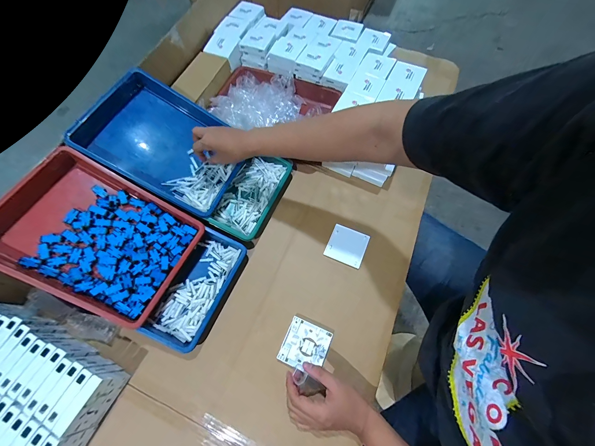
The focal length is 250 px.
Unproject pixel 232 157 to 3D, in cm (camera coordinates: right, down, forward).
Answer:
(-13.8, -13.8, 53.3)

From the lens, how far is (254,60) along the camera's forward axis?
75.2 cm

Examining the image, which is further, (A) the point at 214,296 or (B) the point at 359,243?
(B) the point at 359,243

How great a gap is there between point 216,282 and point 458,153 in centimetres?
49.3

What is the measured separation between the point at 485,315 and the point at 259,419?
1.382 feet

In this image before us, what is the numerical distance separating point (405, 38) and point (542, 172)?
252.9 cm

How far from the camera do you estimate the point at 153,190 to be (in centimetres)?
53.4

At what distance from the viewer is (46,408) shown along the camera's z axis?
0.407 m

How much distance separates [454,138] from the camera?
0.266 metres

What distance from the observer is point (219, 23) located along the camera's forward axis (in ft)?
2.500

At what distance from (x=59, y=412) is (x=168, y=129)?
567 millimetres

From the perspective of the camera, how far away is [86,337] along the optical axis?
517mm

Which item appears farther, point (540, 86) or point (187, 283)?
point (187, 283)

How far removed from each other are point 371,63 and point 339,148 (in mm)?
454

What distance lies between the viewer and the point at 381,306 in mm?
542

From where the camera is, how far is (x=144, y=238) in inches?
20.56

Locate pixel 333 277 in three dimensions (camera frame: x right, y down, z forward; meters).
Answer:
(0.083, 0.125, 0.577)

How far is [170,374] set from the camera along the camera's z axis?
0.495m

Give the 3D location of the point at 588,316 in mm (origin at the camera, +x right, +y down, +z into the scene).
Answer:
(218, 70, 189)

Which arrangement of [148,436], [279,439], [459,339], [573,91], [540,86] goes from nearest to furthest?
[573,91]
[540,86]
[459,339]
[279,439]
[148,436]

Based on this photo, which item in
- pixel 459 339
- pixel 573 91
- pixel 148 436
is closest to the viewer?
pixel 573 91

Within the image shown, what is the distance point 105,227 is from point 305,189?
442 mm

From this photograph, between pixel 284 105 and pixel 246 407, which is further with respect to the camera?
pixel 284 105
